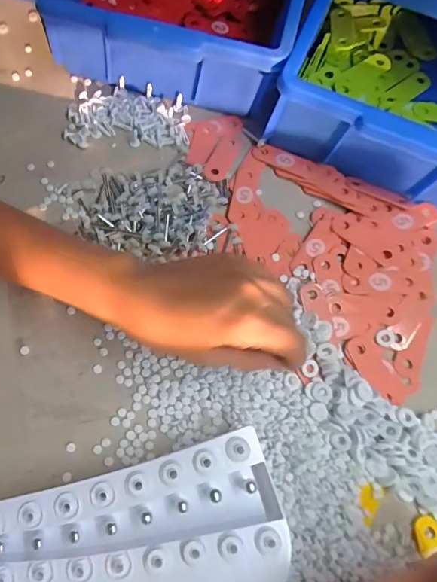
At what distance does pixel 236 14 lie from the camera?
0.48 m

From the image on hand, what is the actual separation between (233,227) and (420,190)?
17.9 centimetres

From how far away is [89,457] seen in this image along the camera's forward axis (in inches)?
13.82

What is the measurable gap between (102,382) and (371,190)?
0.33 metres

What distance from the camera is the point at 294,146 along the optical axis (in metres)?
0.47

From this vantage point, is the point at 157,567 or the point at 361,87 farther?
the point at 361,87

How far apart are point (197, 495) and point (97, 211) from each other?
27.0cm

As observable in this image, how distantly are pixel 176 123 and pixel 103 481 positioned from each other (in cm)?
35.8

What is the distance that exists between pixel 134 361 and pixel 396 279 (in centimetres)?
25.9

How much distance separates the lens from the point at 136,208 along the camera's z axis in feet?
1.36

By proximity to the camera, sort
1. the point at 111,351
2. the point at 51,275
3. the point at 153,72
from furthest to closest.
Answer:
the point at 153,72
the point at 111,351
the point at 51,275

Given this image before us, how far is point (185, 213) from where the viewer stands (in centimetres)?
42.2

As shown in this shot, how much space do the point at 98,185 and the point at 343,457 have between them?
1.107ft

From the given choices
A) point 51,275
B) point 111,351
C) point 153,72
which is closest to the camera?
point 51,275

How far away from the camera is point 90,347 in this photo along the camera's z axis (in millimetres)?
377

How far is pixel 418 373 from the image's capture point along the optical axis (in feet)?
1.43

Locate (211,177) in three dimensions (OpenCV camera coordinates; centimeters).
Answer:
(-1.3, -11.9, 44.8)

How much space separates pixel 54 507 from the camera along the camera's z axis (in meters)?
0.30

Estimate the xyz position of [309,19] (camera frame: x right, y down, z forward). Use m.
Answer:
(0.078, -0.252, 0.413)

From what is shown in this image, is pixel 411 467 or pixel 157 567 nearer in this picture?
pixel 157 567

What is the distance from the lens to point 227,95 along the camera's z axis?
449 mm

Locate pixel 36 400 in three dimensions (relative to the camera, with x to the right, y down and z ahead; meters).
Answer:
(-0.162, 0.096, 0.355)

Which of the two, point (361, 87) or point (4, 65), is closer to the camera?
point (4, 65)
